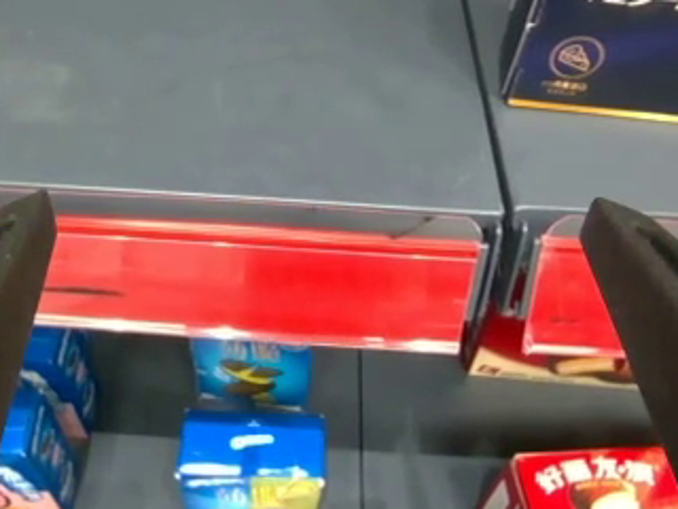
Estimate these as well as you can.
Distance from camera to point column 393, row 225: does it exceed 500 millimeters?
no
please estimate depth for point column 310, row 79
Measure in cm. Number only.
26.5
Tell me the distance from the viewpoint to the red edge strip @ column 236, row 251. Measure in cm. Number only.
22.1
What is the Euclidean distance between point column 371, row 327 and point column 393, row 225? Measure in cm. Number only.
3.7
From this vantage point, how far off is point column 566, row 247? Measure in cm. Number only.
22.4
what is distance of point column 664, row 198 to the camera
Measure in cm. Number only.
23.7
